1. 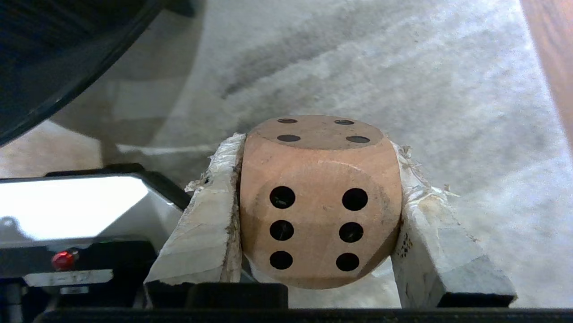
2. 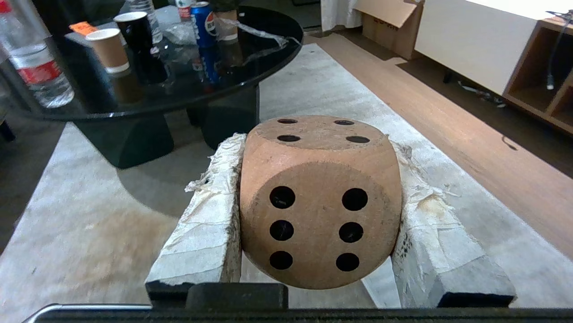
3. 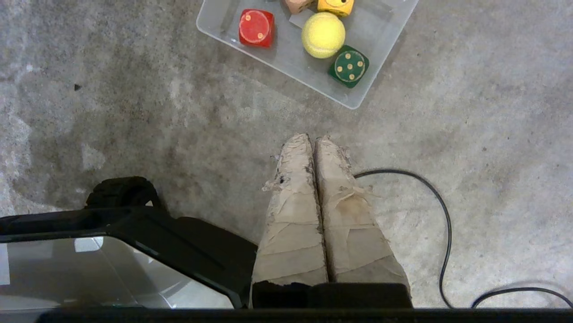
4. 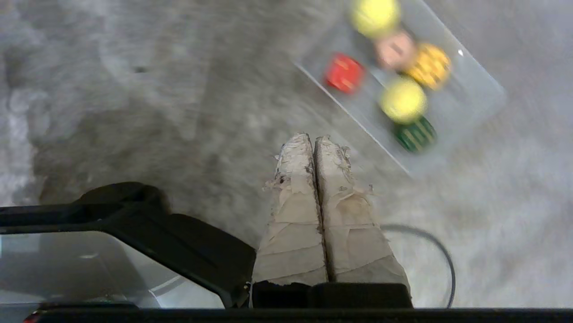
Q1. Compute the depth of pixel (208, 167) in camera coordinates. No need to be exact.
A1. It's 54 centimetres away.

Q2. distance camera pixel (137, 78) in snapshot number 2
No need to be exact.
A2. 75 centimetres from the camera.

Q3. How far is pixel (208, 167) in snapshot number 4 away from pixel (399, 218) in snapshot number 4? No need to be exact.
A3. Roughly 38 centimetres in a straight line.

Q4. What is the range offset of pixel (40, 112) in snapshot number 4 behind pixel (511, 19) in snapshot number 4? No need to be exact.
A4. Pixel (40, 112) in snapshot number 4 is farther by 9 centimetres.

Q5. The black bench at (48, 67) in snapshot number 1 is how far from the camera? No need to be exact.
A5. 23 centimetres or so.

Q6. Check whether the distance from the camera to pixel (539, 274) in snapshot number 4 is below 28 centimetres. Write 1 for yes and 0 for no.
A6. 0

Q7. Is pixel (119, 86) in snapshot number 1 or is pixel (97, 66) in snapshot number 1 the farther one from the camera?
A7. Pixel (119, 86) in snapshot number 1 is the farther one.

